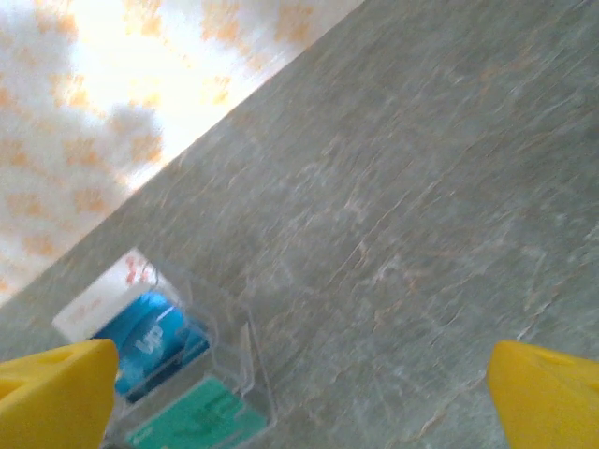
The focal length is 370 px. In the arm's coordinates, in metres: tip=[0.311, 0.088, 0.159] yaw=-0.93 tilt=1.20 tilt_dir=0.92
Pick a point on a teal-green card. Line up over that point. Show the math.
Teal-green card: at (209, 418)
Where the gripper would land: (469, 428)
Offset right in the image: about -0.157 m
Offset up in the image: about 0.015 m
Image right, in the arm's axes = (cos(yaw), sin(yaw)) = (cos(-0.93), sin(-0.93)) = (0.598, -0.802)
Image up, in the arm's axes = (-sin(yaw), cos(yaw)) = (0.802, 0.598)
Move = offset right * image right + offset up * image up = -0.157 * (0.598, -0.802) + 0.015 * (0.802, 0.598) = (-0.082, 0.135) m
New position = tip + move = (0.311, 0.088) + (-0.082, 0.135) = (0.229, 0.223) m
Distance to move = sqrt((-0.082)^2 + 0.135^2) = 0.158 m
Lined up already (within 0.02 m)? 0.158 >= 0.02, so no
